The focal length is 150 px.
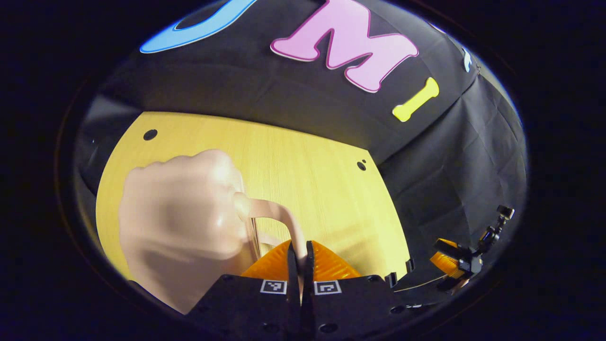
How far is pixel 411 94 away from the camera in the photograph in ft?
1.31

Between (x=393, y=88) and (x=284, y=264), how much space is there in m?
0.58

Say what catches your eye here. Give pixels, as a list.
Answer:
- pink suitcase (182, 222)

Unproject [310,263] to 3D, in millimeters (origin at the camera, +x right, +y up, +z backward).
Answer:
(3, -72, -91)

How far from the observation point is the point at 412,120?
53.1 centimetres

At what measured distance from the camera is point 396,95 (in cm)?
40.7

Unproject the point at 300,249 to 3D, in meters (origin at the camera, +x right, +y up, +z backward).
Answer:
(-0.004, -0.069, -0.108)

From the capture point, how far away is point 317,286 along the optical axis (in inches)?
2.27

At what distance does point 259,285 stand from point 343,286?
4.3cm

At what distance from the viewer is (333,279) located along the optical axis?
0.230 feet

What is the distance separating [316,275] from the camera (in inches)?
2.95

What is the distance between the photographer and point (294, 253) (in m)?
0.11

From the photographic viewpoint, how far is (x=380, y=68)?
295 mm
